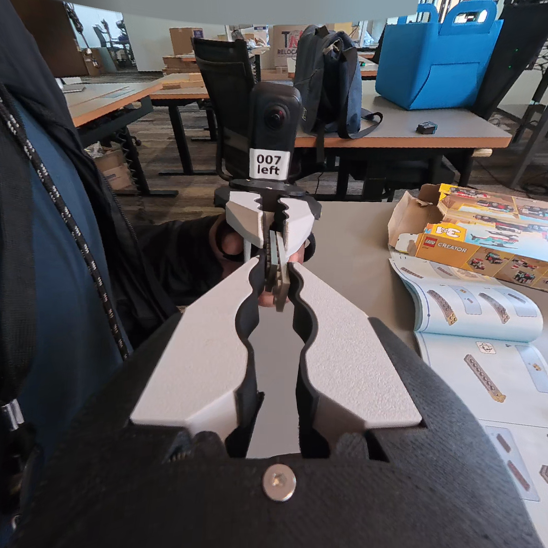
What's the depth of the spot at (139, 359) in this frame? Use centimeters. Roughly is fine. 8 cm
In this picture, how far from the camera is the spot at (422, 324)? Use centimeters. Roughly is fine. 32 cm
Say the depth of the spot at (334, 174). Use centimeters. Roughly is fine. 265 cm
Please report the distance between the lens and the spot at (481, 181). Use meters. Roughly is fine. 2.41 m
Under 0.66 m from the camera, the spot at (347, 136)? Nope
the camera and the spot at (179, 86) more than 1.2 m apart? Yep
